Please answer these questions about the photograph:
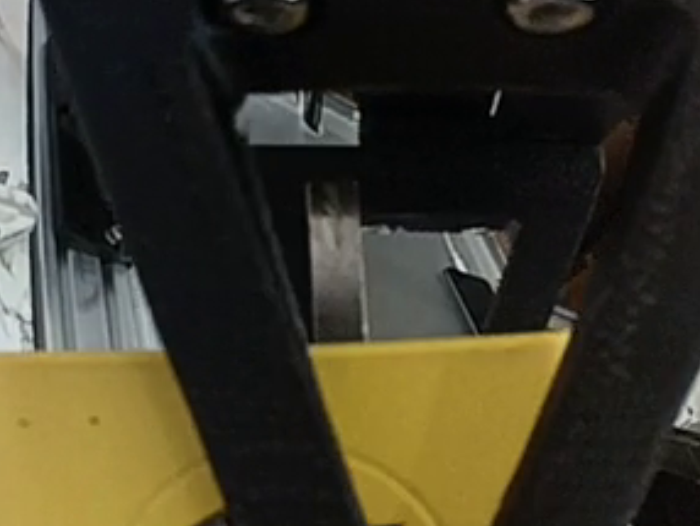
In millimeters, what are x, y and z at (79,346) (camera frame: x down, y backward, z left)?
(44, -411, 139)

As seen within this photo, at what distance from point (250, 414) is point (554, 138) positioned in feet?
0.33

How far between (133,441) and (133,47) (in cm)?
3.5

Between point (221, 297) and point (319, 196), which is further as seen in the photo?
point (319, 196)

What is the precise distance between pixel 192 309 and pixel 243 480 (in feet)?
0.05

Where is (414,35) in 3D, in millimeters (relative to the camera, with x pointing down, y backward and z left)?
(-16, -57, -5)

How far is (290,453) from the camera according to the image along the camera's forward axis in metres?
0.06

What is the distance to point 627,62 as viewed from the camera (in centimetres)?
5.9

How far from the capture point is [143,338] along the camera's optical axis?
45.0 centimetres

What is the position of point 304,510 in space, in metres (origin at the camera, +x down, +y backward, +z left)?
(0.019, -0.062, 0.003)

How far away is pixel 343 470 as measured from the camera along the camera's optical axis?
0.06 meters

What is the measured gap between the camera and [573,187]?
147 mm

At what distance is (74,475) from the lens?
6.9 centimetres

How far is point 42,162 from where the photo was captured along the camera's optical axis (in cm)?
47.4

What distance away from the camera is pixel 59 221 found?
44.8 cm

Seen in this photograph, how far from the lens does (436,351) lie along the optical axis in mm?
72

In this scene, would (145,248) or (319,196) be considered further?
(319,196)

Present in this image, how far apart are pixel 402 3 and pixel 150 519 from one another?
0.157 feet

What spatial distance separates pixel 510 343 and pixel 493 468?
0.01 metres

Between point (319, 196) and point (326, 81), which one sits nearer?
point (326, 81)
